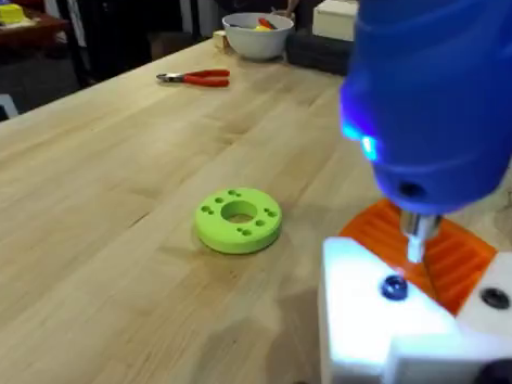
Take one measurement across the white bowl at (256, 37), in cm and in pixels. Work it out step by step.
Physical size: about 12.6 cm
Edge pixels: (226, 34), (287, 37)
Apparent size = sqrt((287 - 226)^2 + (37 - 34)^2) = 61 px
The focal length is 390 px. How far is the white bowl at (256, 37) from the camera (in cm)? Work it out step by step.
Distance from the camera = focal length * physical size / apparent size = 390 * 12.6 / 61 = 80.6 cm
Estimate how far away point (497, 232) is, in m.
0.45
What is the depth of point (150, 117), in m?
0.61
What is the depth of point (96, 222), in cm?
41.1
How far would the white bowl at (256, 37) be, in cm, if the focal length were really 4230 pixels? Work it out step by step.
Distance from the camera = focal length * physical size / apparent size = 4230 * 12.6 / 61 = 873.7 cm
